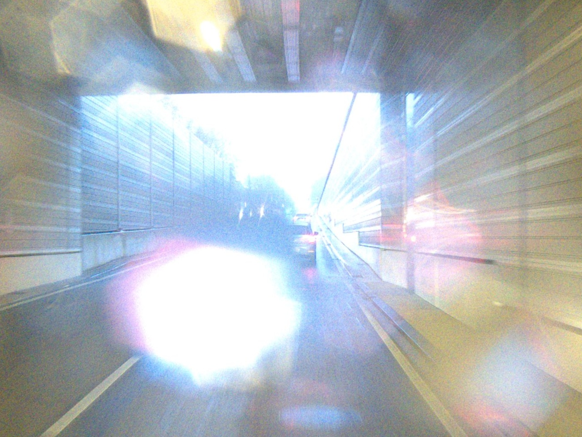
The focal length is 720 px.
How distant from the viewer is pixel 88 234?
66.9 ft

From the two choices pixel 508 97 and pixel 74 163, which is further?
pixel 74 163

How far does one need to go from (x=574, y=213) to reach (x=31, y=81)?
41.5ft

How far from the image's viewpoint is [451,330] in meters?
10.2

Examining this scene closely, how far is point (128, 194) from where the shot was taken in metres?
25.7

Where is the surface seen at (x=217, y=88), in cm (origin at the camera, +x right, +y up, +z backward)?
(-192, 326, -1882)

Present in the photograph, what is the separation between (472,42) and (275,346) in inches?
202

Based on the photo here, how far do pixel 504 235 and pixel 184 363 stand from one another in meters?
4.21

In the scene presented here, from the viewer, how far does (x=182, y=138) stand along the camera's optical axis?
36.2 m

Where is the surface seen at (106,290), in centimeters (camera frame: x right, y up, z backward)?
(-408, -150, -1590)

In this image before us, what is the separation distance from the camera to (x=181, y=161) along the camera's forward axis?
36.1 metres

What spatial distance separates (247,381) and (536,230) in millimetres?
3472

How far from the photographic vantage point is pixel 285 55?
1551cm

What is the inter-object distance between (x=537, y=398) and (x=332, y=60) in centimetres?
1131

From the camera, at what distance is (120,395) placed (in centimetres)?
646

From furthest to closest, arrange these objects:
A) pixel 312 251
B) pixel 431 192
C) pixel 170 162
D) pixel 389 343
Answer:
pixel 170 162 → pixel 312 251 → pixel 431 192 → pixel 389 343

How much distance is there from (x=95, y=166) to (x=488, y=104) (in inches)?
585

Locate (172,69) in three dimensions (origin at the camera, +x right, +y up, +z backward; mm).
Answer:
(-2795, 3366, -16989)

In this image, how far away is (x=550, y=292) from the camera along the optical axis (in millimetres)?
7371

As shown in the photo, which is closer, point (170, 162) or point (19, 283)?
point (19, 283)

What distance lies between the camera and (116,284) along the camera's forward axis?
55.1 ft

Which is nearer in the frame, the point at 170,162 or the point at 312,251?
the point at 312,251

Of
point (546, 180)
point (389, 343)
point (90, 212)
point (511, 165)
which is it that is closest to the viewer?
point (546, 180)
